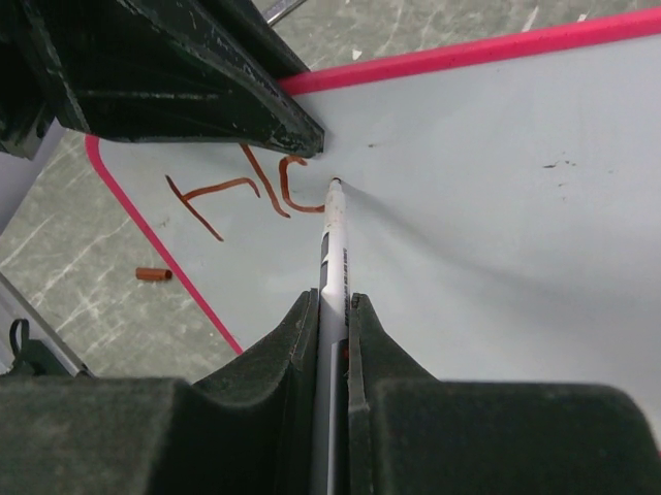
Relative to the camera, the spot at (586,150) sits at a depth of 148 millimeters.
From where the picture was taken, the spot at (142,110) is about 159 millimeters away.
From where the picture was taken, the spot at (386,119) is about 159 millimeters away.
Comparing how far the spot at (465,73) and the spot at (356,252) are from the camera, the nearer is the spot at (465,73).
